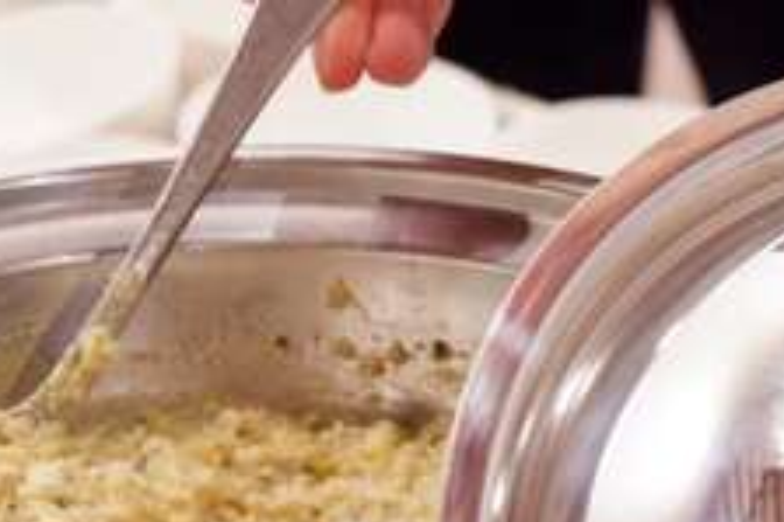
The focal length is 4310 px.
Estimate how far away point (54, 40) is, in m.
1.631
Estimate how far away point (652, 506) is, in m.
1.007
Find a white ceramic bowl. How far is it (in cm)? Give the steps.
Position in the image: (372, 113)
Opposite edges: (180, 113), (498, 113)
Span in the image = 498 − 180 = 318 px
Actual span ≈ 11.5 cm
Depth = focal length × actual span ÷ span in the image = 4310 × 11.5 ÷ 318 = 155.9 cm
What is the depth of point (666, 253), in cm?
105.2
